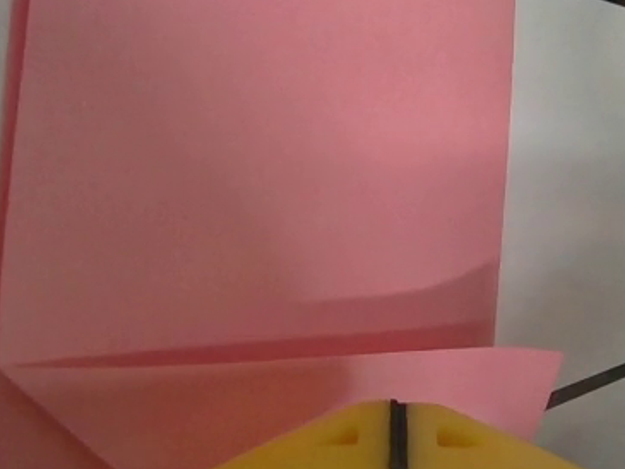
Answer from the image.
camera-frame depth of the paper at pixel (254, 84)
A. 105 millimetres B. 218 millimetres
A. 105 millimetres
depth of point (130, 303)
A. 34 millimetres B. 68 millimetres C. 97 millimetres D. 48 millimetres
C. 97 millimetres
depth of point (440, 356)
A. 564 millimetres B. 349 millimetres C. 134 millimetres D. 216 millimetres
C. 134 millimetres
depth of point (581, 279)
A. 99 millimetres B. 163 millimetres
B. 163 millimetres
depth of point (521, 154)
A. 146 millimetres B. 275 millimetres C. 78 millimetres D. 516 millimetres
A. 146 millimetres
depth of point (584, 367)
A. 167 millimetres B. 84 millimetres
A. 167 millimetres
